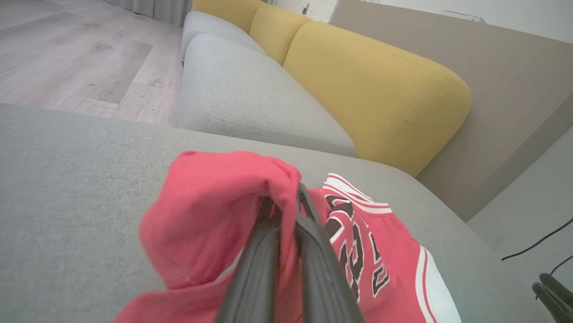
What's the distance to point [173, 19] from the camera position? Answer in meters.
About 2.889 m.
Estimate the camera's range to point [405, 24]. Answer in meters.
About 1.088 m.
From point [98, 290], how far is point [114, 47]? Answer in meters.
About 2.011 m.
